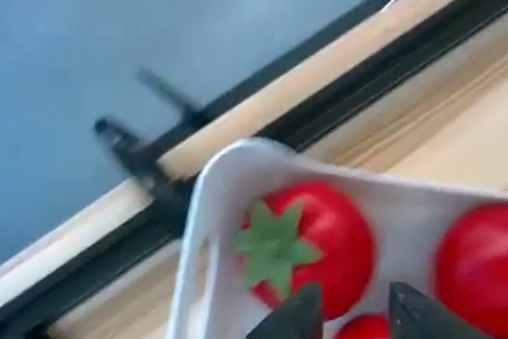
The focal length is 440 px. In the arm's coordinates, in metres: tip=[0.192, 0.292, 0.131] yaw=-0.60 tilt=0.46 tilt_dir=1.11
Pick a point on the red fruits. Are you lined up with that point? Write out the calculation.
Red fruits: at (500, 269)
Going straight down, the gripper lands at: (357, 292)
Error right in the picture ~ 0.059 m
Error up in the picture ~ 0.009 m
Picture right, in the arm's axes = (cos(yaw), sin(yaw)) = (cos(-0.60), sin(-0.60)) = (0.825, -0.565)
Picture up, in the arm's axes = (-sin(yaw), cos(yaw)) = (0.565, 0.825)
Move = error right * picture right + error up * picture up = 0.059 * (0.825, -0.565) + 0.009 * (0.565, 0.825) = (0.054, -0.026) m
New position = tip + move = (0.192, 0.292) + (0.054, -0.026) = (0.246, 0.266) m
Distance to move = sqrt(0.054**2 + (-0.026)**2) = 0.060 m
Lined up (within 0.02 m)? 0.060 >= 0.02, so no
